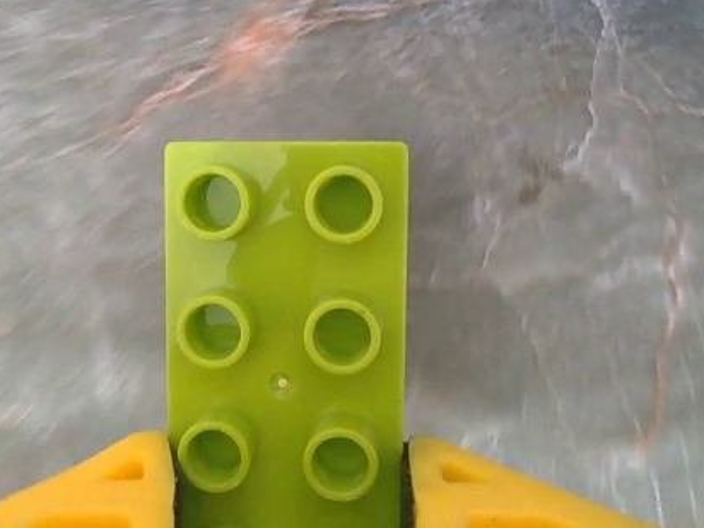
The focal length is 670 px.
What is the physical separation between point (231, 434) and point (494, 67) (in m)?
0.079

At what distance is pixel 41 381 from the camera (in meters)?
0.131

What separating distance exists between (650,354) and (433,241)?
0.043 metres

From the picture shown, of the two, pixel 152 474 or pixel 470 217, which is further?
pixel 470 217

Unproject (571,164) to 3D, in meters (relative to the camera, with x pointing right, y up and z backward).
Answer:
(0.039, 0.018, -0.121)

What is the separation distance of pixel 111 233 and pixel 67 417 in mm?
38

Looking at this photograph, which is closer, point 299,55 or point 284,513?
point 284,513

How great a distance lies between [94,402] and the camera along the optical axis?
0.131 m

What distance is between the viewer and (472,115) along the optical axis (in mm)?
121

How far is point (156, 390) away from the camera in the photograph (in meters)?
0.130

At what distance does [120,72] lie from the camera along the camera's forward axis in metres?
0.123

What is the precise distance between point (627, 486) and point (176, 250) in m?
0.094

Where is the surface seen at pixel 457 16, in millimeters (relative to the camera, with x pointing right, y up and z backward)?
(19, 45, -119)

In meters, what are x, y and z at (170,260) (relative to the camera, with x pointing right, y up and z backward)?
(-0.024, 0.000, -0.085)

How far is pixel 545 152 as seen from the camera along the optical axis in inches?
4.78

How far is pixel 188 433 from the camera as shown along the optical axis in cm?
8.3

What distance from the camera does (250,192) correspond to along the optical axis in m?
0.081

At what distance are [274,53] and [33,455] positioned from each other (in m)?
0.093

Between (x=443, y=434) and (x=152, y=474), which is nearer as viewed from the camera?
(x=152, y=474)

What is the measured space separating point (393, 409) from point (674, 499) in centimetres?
7.1

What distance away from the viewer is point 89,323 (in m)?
0.129
